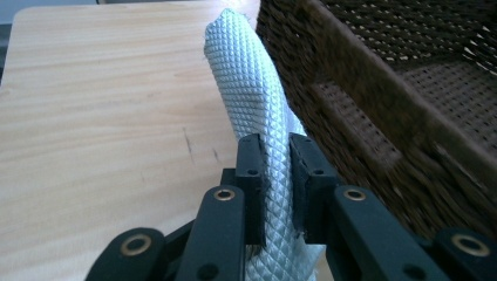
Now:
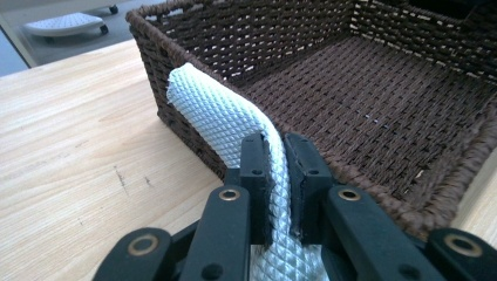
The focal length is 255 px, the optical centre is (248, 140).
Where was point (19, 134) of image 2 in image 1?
[96, 67]
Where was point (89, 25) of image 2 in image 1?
out of view
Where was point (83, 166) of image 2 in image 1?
[153, 119]
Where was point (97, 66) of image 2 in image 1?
[180, 18]
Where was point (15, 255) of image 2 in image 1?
[77, 192]
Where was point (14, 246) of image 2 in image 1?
[77, 182]
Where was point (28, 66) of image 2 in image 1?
[97, 1]
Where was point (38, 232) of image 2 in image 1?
[100, 174]
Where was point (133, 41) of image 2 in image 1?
[218, 1]
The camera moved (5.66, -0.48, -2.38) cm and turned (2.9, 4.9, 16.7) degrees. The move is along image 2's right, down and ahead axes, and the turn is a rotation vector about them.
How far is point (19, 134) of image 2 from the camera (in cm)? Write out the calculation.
Match in image 1: (96, 67)
Lens distortion: small
With the camera's turn undone = (96, 67) rotated by (-2.9, -4.9, -16.7) degrees = (53, 129)
Parallax in x = 53 - 19 = 34 px
Pixels from centre = 53 - 248 = -195 px
Depth = (focal length × move right - pixels from centre × move ahead) / parallax = (255 × 5.66 - (-195) × (-2.38)) / 34 = (1443.3 - 464.1) / 34 = 979.2 / 34 = 28.8 cm
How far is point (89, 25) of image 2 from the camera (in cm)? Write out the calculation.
Match in image 1: out of view, so can't triangulate
Depth ≈ 162.4 cm
